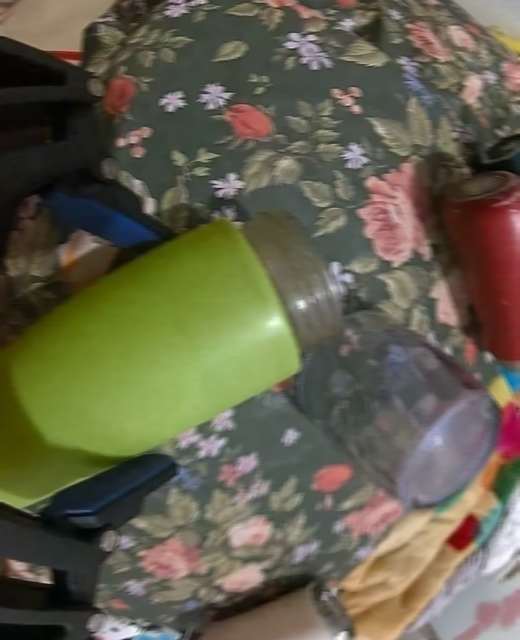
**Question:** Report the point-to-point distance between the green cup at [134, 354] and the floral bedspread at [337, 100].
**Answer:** 0.153 m

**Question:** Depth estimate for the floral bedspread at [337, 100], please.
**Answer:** 0.129 m

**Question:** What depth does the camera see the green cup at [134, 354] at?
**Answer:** 0.078 m

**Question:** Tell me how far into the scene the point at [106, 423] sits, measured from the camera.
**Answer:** 0.078 m

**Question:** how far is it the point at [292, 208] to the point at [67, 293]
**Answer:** 0.110 m

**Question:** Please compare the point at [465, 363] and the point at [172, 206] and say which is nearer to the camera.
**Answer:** the point at [172, 206]

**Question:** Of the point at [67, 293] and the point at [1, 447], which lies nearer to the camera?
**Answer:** the point at [1, 447]

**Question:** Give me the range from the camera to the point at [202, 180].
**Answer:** 0.126 m

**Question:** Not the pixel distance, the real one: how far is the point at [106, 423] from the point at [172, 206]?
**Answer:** 0.092 m

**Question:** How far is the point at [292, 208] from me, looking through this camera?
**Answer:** 0.139 m

